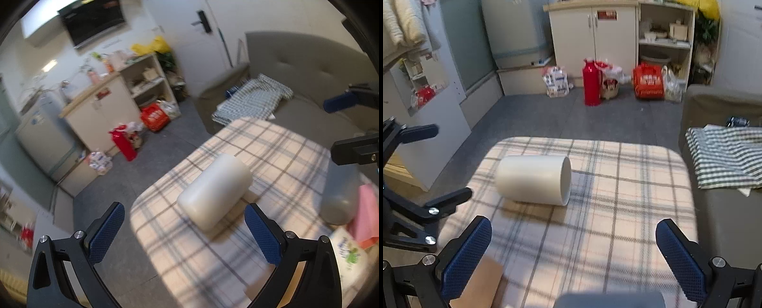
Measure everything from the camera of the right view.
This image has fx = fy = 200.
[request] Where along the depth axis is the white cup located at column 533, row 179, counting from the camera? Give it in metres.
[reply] 0.258m
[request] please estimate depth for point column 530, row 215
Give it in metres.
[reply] 0.285m
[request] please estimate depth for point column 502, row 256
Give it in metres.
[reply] 0.237m
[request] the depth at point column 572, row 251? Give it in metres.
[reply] 0.237m
